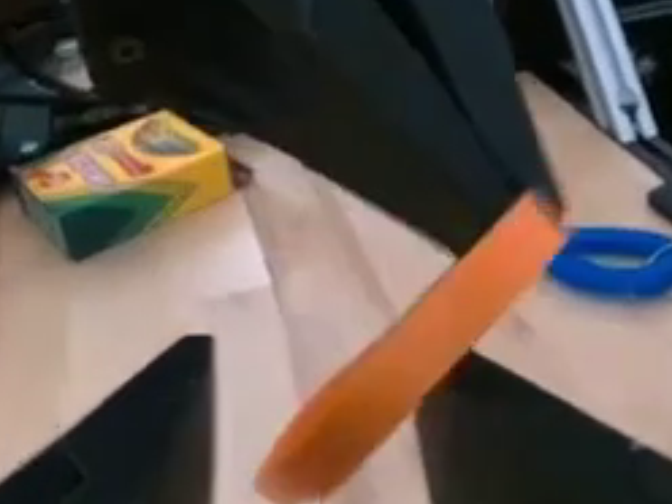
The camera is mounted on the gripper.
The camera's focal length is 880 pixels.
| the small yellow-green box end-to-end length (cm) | 10 |
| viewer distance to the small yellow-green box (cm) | 45 |
